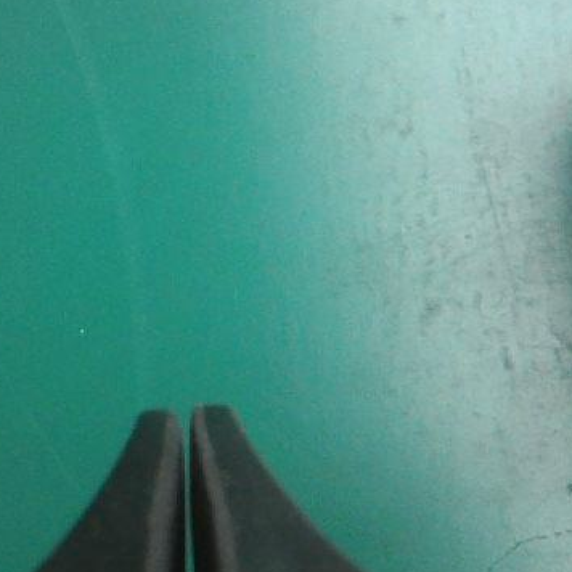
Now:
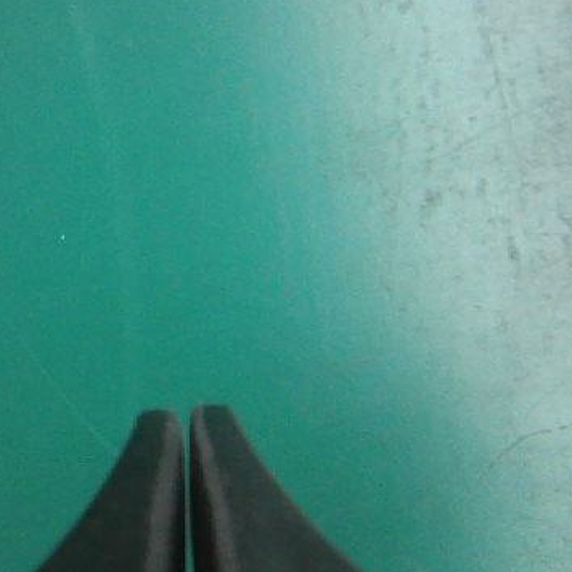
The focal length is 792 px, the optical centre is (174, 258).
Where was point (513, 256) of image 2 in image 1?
[508, 366]
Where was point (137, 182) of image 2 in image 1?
[153, 281]
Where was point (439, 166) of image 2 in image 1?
[438, 278]
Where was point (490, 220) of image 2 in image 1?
[486, 331]
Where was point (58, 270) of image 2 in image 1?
[74, 362]
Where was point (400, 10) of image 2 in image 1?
[401, 136]
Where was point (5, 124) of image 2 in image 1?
[30, 222]
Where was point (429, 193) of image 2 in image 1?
[429, 303]
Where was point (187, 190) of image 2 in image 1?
[200, 290]
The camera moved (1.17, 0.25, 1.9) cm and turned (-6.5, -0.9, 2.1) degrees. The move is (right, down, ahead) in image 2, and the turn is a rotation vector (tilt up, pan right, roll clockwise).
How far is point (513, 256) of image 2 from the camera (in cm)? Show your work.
In image 1: (508, 366)
Lens distortion: small
Corrected for the turn = (508, 366) rotated by (6.5, 0.9, -2.1) degrees = (522, 263)
Disparity in x = 522 − 513 = 9 px, too small to triangulate
Depth by eye ≈ 28.9 cm
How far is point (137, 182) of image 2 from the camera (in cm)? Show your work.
In image 1: (153, 281)
Lens distortion: small
Corrected for the turn = (153, 281) rotated by (6.5, 0.9, -2.1) degrees = (165, 192)
Disparity in x = 165 − 137 = 28 px
Pixels from centre = 165 − 174 = -9 px
Depth = (focal length × move right − pixels from centre × move ahead) ÷ disparity = (792 × 1.17 − (-9) × 1.9) ÷ 28 = (926.64 − (-17.1)) ÷ 28 = 943.74 ÷ 28 = 33.7 cm
